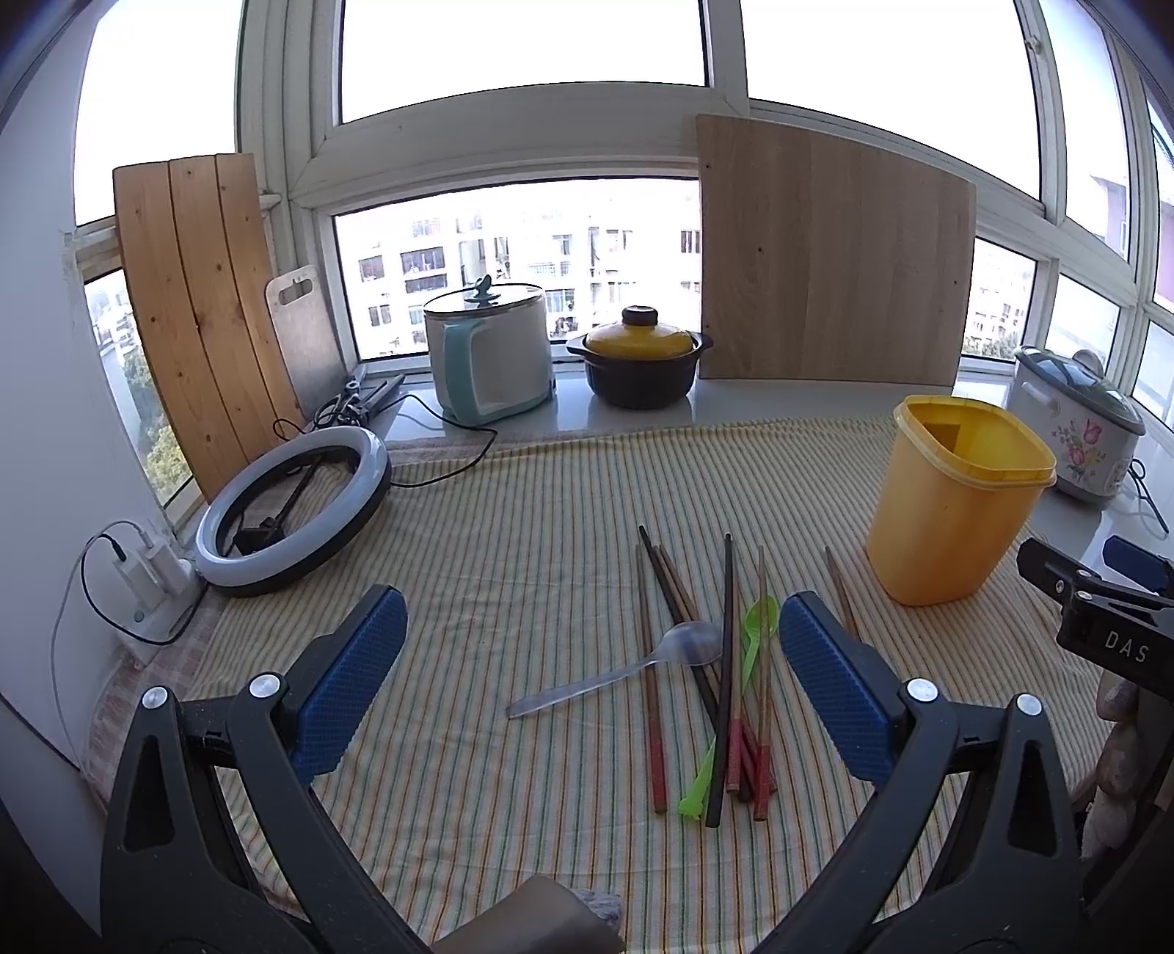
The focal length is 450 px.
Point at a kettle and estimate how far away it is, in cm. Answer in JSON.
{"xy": [492, 353], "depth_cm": 50.4}
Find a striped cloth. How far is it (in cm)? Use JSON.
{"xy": [514, 558], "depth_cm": 36.2}
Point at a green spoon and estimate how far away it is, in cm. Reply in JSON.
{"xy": [745, 661], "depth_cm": 26.6}
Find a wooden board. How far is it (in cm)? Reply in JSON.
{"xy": [830, 250], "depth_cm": 55.4}
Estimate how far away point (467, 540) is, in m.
0.382
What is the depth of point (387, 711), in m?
0.241
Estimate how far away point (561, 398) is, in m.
0.618
